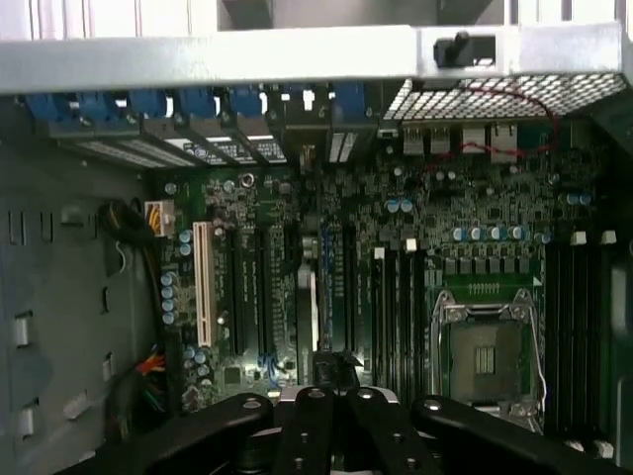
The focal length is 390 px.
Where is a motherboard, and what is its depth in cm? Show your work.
Position in the image: (403, 257)
Edge pixels: (163, 285), (574, 276)
Size in the image = sqrt((574 - 163)^2 + (285 - 276)^2) = 411 px
Real size ≈ 29.0 cm
Distance = focal length * real size / size in the image = 390 * 29.0 / 411 = 27.5 cm
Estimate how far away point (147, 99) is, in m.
0.154
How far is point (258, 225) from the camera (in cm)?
27.6
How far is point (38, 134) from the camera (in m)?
0.168
